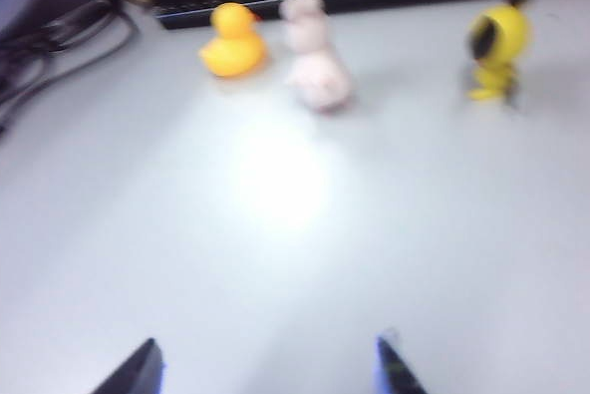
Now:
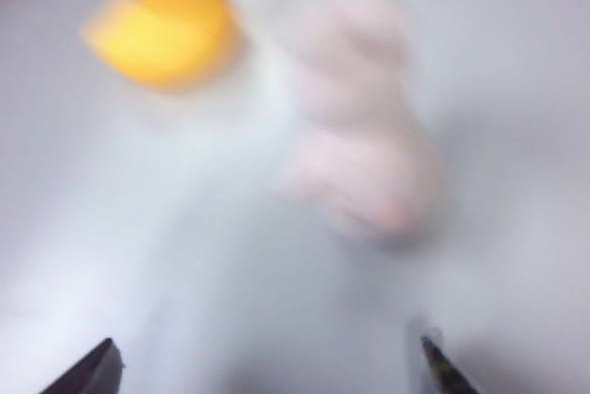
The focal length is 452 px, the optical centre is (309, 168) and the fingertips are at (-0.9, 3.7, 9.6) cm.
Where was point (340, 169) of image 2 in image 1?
[309, 69]
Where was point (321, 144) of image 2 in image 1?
[302, 62]
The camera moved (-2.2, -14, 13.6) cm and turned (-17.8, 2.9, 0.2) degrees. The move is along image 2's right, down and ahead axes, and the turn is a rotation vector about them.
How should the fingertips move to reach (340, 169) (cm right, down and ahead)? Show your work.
Match in image 1: (309, 69)
Lens distortion: small
With the camera's turn undone = (309, 69) rotated by (17.8, -2.9, -0.2) degrees = (284, -95)
Parallax in y = -95 - 169 = -264 px
Pixels from centre = -95 - 168 = -263 px
Depth = (focal length · move down - pixels from centre · move ahead) / parallax = (452 · (-14) - (-263) · 13.6) / (-264) = (-6328 - (-3576.8)) / (-264) = -2751.2 / (-264) = 10.4 cm
Right of the camera = (x - centre x) · depth / focal length = (340 - 309) · 10.4 / 452 = 0.7 cm
Down from the camera = (y - centre y) · depth / focal length = (169 - 168) · 10.4 / 452 = 0.0 cm
From the fingertips = (right, down, depth) - fingertips = (0.7, 0.0, 10.4) - (-0.9, 3.7, 9.6) = (1.6, -3.7, 0.8) cm
Between the fingers? no
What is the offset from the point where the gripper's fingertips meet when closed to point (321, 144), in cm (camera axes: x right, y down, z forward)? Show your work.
Match in image 1: (302, 62)
Lens distortion: small
With the camera's turn undone = (302, 62) rotated by (17.8, -2.9, -0.2) degrees = (276, -104)
Parallax in y = -104 - 144 = -248 px
Pixels from centre = -104 - 168 = -272 px
Depth = (focal length · move down - pixels from centre · move ahead) / parallax = (452 · (-14) - (-272) · 13.6) / (-248) = (-6328 - (-3699.2)) / (-248) = -2628.8 / (-248) = 10.6 cm
Right of the camera = (x - centre x) · depth / focal length = (321 - 309) · 10.6 / 452 = 0.3 cm
Down from the camera = (y - centre y) · depth / focal length = (144 - 168) · 10.6 / 452 = -0.6 cm
From the fingertips = (right, down, depth) - fingertips = (0.3, -0.6, 10.6) - (-0.9, 3.7, 9.6) = (1.2, -4.3, 1.0) cm
Between the fingers? no
